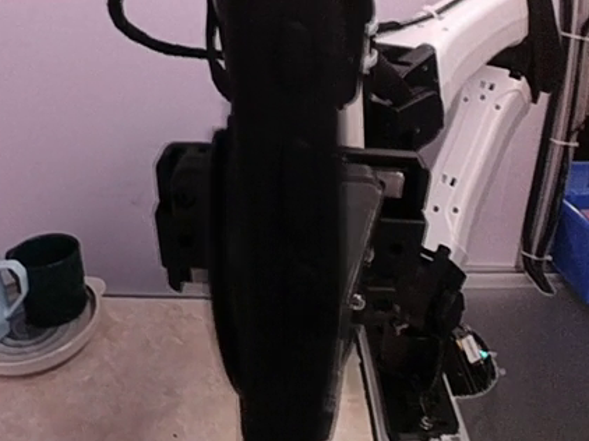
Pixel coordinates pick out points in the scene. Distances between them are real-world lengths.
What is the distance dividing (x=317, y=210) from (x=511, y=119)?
0.44m

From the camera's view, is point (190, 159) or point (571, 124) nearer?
point (190, 159)

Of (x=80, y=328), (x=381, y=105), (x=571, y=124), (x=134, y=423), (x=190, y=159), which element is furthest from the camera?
(x=571, y=124)

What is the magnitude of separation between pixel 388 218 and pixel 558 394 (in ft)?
1.38

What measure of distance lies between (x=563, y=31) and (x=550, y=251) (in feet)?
1.05

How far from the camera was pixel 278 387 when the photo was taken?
7.1cm

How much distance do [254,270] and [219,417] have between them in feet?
1.38

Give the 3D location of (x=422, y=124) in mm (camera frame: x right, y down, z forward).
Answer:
(74, -55, 276)

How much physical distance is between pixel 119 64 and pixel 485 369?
0.56m

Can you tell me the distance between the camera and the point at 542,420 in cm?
43.1

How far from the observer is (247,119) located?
0.06 meters

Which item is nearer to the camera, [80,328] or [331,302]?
[331,302]

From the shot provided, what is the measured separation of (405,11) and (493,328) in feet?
1.31

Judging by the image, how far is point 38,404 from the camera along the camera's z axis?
0.43 metres

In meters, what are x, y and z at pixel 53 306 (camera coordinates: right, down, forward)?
(-0.281, 0.098, 0.523)

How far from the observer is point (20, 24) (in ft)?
1.76

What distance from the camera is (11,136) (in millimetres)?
600

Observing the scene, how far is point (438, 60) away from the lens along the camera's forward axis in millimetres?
311

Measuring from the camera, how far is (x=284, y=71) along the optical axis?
0.06 m

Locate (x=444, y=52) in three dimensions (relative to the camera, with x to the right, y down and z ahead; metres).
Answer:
(0.103, -0.115, 0.315)

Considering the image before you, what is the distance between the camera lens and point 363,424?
439mm

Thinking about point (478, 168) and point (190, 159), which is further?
point (478, 168)

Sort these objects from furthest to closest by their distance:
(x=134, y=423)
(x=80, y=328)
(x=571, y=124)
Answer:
1. (x=571, y=124)
2. (x=80, y=328)
3. (x=134, y=423)
